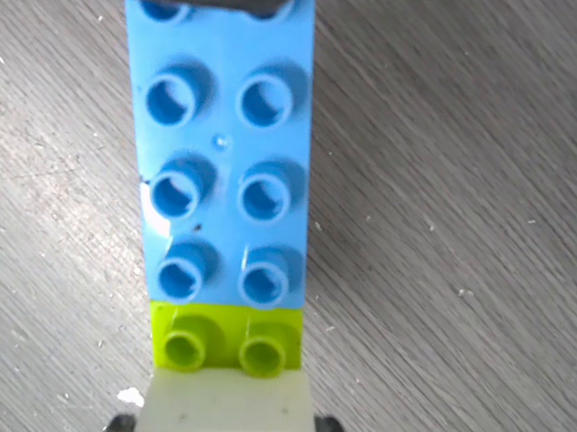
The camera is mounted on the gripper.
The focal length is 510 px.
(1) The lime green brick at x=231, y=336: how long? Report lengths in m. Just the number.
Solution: 0.027
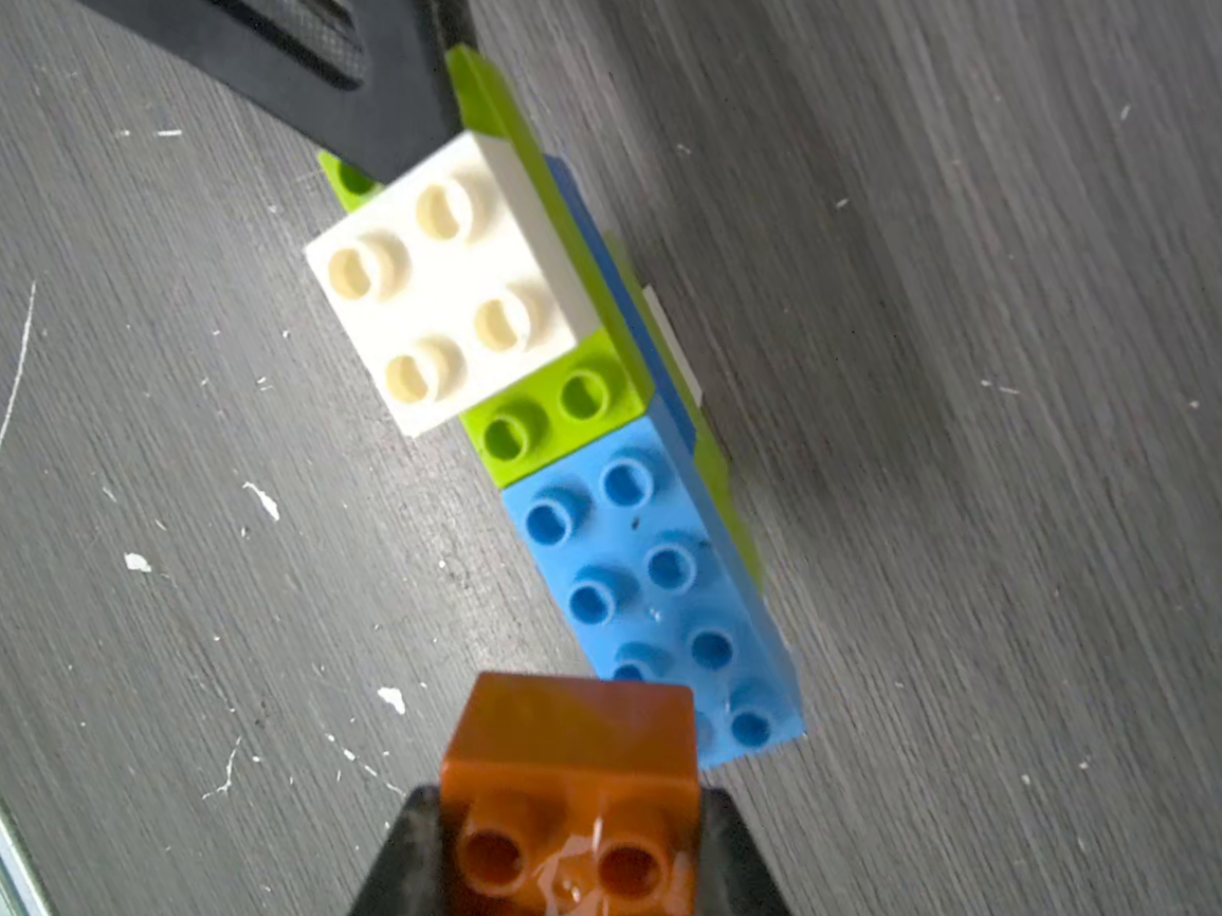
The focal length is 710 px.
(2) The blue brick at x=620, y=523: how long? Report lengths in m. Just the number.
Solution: 0.058
